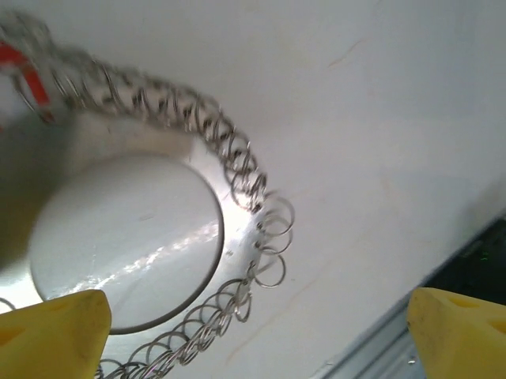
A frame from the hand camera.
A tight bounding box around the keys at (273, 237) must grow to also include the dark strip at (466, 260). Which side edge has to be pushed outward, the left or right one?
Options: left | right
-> right
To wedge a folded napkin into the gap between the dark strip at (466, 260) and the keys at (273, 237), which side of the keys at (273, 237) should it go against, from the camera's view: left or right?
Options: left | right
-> right
